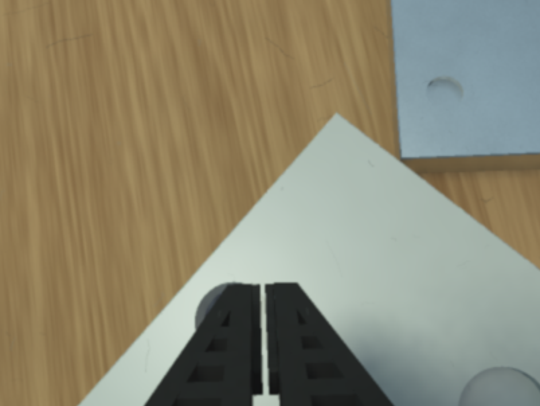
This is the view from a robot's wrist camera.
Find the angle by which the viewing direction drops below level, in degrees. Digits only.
76
